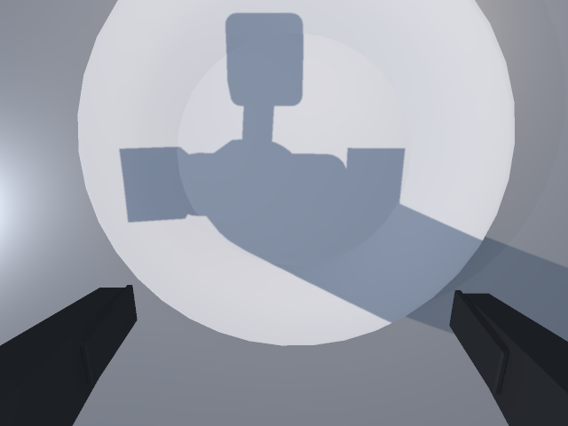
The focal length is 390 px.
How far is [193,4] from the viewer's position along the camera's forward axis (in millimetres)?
209

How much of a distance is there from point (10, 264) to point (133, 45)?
0.600 feet

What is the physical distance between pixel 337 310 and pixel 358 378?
0.074 m

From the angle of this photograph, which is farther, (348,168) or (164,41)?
(348,168)

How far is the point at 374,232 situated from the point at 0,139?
0.249 m

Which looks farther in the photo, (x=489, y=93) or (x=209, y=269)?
(x=209, y=269)

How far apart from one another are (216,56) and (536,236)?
0.772 feet

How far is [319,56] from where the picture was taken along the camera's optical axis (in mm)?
225

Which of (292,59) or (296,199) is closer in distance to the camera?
(292,59)

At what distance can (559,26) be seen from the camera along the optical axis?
0.721ft

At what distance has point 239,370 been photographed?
30.3cm

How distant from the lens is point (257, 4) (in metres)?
0.212

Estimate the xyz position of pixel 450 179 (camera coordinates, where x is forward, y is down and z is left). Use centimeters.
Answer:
(23.8, -2.0, -10.1)

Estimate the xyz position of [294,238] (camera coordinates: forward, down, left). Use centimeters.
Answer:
(26.2, 1.7, -0.7)

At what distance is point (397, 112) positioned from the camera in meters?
0.233

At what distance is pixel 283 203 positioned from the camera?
0.833 ft

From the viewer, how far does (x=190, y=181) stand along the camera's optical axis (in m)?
0.251
